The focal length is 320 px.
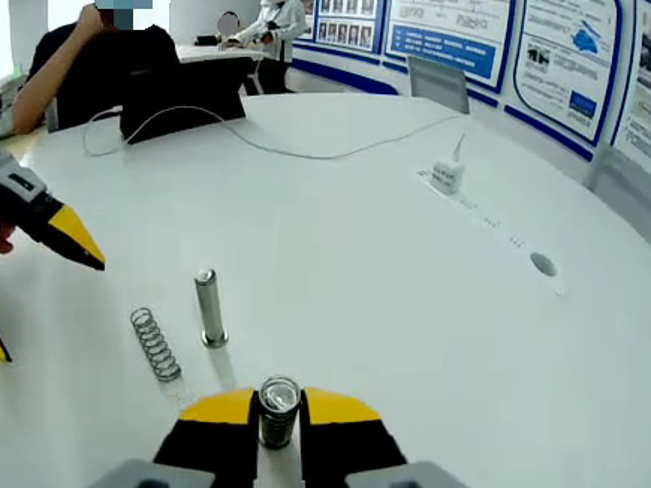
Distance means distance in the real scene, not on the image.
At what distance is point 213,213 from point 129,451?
0.741 ft

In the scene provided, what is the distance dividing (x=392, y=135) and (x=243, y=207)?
1.228 ft

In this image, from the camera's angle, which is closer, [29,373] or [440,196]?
[29,373]

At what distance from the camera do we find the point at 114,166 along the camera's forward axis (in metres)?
0.35

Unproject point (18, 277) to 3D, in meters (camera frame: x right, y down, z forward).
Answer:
(-0.265, 0.031, 0.177)

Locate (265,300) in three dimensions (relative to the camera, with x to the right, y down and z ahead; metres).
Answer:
(-0.042, 0.040, 0.217)

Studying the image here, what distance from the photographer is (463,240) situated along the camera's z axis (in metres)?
0.32

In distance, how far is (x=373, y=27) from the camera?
7.994 ft

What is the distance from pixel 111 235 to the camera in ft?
0.80

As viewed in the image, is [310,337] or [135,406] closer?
[135,406]

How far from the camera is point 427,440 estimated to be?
15.0cm

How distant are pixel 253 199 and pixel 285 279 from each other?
119 mm

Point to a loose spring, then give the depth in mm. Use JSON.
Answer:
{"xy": [156, 342], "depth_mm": 166}

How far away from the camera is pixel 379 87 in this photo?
2.67 metres

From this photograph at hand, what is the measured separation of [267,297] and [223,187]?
0.17m

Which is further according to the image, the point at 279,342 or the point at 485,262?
the point at 485,262

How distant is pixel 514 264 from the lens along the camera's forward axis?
29.7 cm

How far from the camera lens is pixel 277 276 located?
0.24 meters
